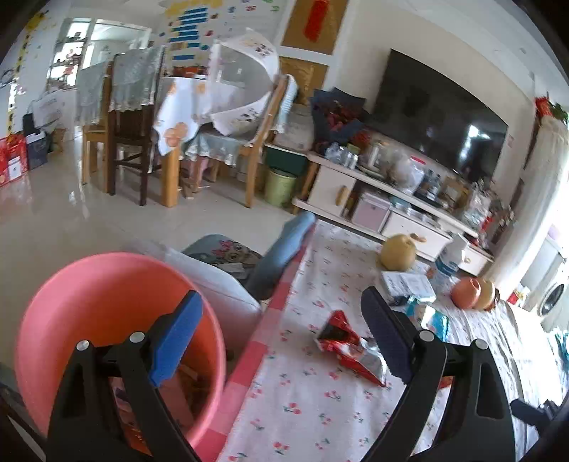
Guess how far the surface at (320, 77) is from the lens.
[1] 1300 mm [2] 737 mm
1
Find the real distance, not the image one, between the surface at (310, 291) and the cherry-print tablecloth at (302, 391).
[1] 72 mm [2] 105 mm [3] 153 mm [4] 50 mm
3
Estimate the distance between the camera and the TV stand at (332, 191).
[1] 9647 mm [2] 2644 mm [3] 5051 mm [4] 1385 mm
4
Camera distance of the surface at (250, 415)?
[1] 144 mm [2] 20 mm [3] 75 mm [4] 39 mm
1
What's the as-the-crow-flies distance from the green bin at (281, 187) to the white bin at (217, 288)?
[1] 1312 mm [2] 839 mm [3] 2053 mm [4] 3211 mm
1
